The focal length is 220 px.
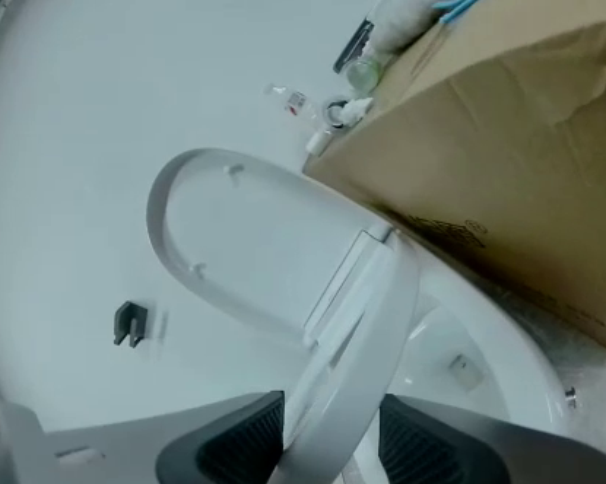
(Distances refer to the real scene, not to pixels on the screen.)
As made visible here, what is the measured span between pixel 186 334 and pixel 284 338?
555 mm

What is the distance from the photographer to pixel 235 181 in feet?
1.644

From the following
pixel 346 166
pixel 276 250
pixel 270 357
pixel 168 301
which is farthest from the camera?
pixel 270 357

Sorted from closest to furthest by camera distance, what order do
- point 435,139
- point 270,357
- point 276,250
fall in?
1. point 435,139
2. point 276,250
3. point 270,357

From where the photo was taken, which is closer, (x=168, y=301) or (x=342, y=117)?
(x=342, y=117)

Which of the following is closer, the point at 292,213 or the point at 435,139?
the point at 435,139

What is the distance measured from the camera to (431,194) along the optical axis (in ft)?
0.845

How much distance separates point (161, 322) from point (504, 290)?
4.165 ft

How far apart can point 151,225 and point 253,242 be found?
268 millimetres

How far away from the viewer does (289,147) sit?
72.5 centimetres

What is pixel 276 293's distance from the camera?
0.552m

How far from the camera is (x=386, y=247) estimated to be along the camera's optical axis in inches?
17.30

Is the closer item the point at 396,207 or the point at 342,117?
the point at 342,117

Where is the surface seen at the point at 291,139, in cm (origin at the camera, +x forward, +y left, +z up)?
(71.9, 4.3, 33.7)

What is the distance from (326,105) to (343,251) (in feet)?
0.997

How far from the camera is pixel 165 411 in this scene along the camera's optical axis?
3.041 feet

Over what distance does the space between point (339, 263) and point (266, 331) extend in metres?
0.259

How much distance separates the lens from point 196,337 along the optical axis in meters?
0.853

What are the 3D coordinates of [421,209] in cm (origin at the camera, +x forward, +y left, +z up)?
(33.1, -19.0, 6.0)

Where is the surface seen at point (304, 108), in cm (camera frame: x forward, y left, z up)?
(60.7, 0.4, 38.1)

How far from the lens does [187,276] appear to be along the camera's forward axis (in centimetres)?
54.8

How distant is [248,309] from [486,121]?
58.0cm

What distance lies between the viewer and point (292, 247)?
52.3 centimetres
